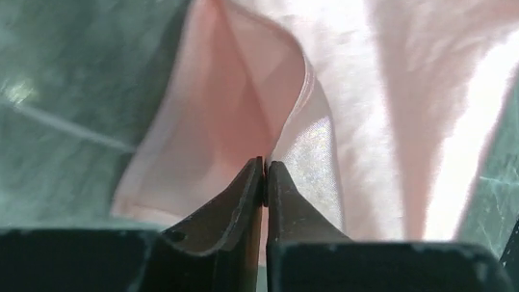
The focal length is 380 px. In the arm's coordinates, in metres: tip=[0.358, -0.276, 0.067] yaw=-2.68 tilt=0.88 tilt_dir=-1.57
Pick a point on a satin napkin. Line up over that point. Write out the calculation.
Satin napkin: at (356, 39)
Going straight down, the gripper lands at: (224, 148)
Error right in the image: about 0.082 m
Error up in the image: about 0.060 m
Image right, in the arm's axes = (cos(yaw), sin(yaw)) = (cos(-2.68), sin(-2.68)) = (-0.895, -0.445)
Image up, in the arm's axes = (-sin(yaw), cos(yaw)) = (0.445, -0.895)
Move = error right * image right + error up * image up = 0.082 * (-0.895, -0.445) + 0.060 * (0.445, -0.895) = (-0.047, -0.090) m
New position = tip + move = (0.358, -0.276) + (-0.047, -0.090) = (0.311, -0.366) m
Distance to move = sqrt((-0.047)^2 + (-0.090)^2) = 0.102 m
Lined up to begin with (within 0.02 m)? 0.102 >= 0.02, so no
